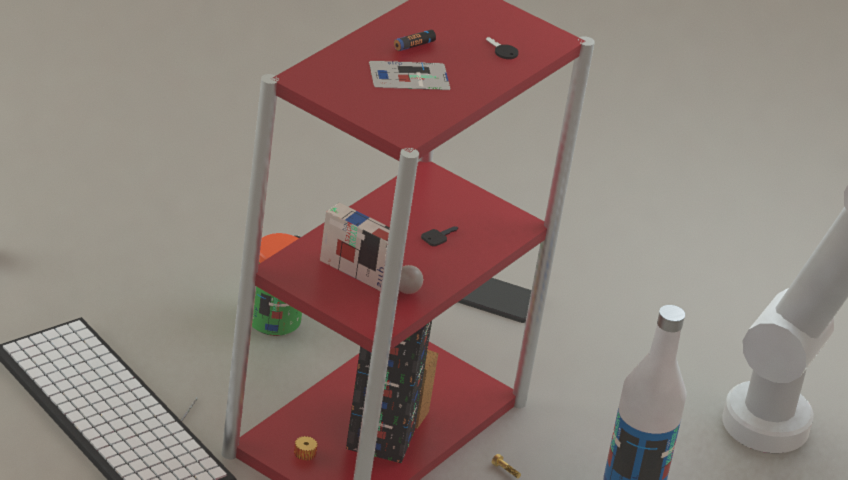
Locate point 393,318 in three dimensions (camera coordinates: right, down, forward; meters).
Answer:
(-0.034, 0.088, 3.014)

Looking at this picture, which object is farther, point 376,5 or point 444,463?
point 376,5

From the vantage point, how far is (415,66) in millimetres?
3032

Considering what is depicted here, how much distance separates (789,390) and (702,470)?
0.149m

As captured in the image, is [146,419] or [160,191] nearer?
[146,419]

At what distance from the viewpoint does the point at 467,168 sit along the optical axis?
3861 millimetres

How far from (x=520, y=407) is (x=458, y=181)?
12.36 inches

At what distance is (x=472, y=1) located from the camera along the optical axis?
3166 mm

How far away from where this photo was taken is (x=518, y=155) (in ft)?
12.810

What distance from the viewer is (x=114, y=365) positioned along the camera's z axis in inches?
132.84

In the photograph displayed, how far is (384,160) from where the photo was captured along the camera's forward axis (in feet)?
12.634

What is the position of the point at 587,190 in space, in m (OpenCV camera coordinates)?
(0.234, -0.071, 3.853)

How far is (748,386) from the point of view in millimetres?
3471

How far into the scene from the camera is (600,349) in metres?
3.554

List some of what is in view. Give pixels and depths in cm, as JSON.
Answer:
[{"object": "ball", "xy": [410, 279], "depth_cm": 310.7}]

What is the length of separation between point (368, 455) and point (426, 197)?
13.83 inches

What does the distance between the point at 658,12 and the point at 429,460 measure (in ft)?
4.028

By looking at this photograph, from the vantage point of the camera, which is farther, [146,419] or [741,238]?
[741,238]
